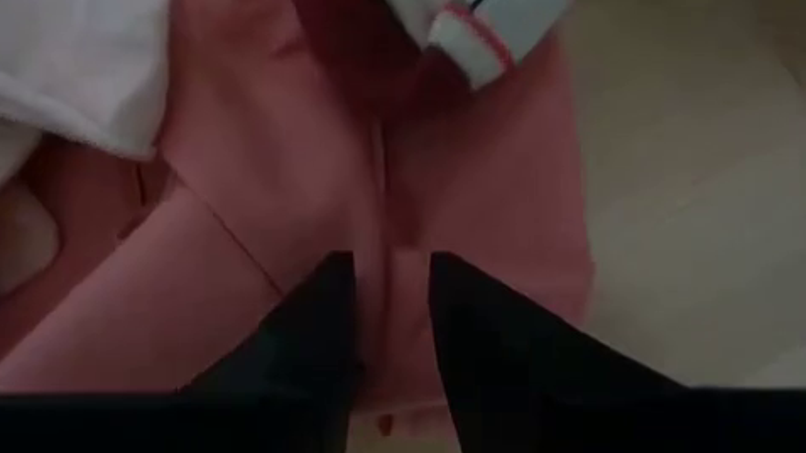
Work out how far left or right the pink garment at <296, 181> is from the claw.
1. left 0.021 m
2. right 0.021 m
1.
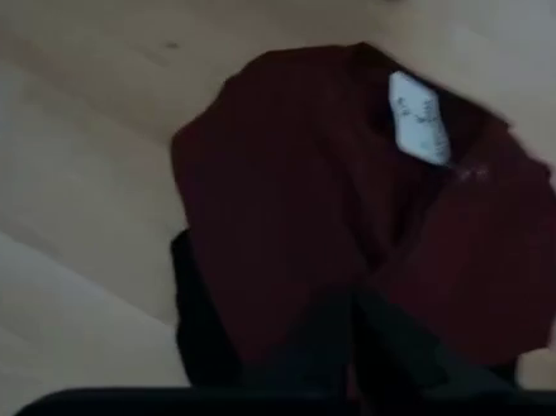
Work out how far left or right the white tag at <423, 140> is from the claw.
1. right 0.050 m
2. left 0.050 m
1.
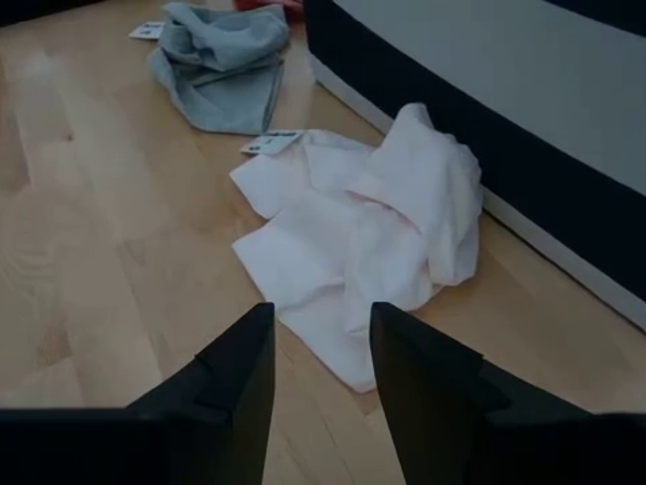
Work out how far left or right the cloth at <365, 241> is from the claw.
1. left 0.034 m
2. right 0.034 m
2.
